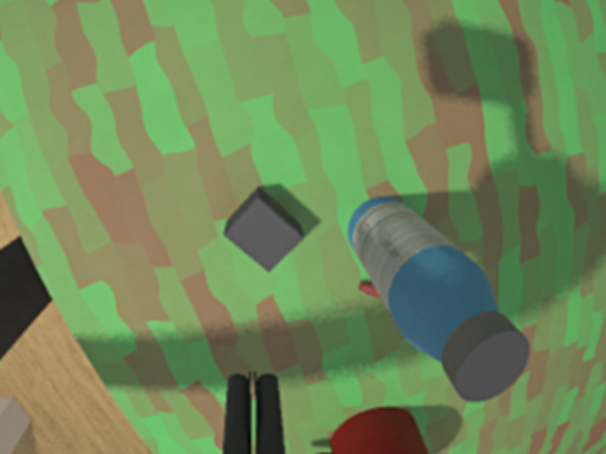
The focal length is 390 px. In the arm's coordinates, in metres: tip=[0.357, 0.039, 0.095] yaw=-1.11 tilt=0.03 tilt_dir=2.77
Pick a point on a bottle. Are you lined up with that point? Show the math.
Bottle: at (438, 298)
Where the gripper would land: (254, 254)
Gap right in the image: about 0.068 m
Gap up in the image: about 0.016 m (as if seen from straight overhead; perspective puts the point's pixel below the landing spot)
Image right, in the arm's axes = (cos(yaw), sin(yaw)) = (cos(-1.11), sin(-1.11)) = (0.445, -0.896)
Image up, in the arm's axes = (-sin(yaw), cos(yaw)) = (0.896, 0.445)
Move = gap right * image right + gap up * image up = 0.068 * (0.445, -0.896) + 0.016 * (0.896, 0.445) = (0.045, -0.054) m
Target = tip + move = (0.357, 0.039) + (0.045, -0.054) = (0.402, -0.015) m
Distance to move = sqrt(0.045^2 + (-0.054)^2) = 0.070 m
Lined up (within 0.02 m)? 0.070 >= 0.02, so no
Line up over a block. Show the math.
Block: at (263, 230)
Where the gripper would land: (254, 254)
Gap right in the image: about 0.005 m
Gap up in the image: about 0.014 m
Image right, in the arm's axes = (cos(yaw), sin(yaw)) = (cos(-1.11), sin(-1.11)) = (0.445, -0.896)
Image up, in the arm's axes = (-sin(yaw), cos(yaw)) = (0.896, 0.445)
Move = gap right * image right + gap up * image up = 0.005 * (0.445, -0.896) + 0.014 * (0.896, 0.445) = (0.015, 0.002) m
Target = tip + move = (0.357, 0.039) + (0.015, 0.002) = (0.372, 0.041) m
Distance to move = sqrt(0.015^2 + 0.002^2) = 0.015 m
Lined up before the move (within 0.02 m)? 0.015 < 0.02, so yes
